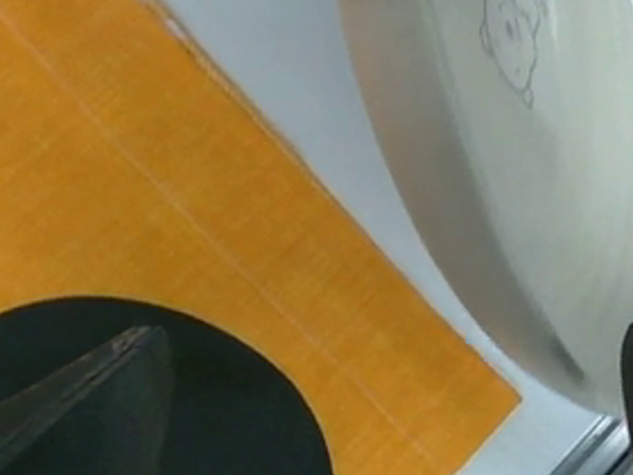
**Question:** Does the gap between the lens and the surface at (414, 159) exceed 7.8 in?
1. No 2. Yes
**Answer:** 1. No

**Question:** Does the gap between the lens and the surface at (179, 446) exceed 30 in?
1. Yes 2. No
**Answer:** 2. No

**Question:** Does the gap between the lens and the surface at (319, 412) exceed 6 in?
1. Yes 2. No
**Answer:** 1. Yes

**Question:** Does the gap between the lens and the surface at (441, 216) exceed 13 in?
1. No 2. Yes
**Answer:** 1. No

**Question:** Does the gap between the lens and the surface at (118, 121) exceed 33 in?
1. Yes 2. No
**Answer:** 2. No

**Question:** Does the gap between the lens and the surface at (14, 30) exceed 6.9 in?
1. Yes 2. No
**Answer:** 1. Yes

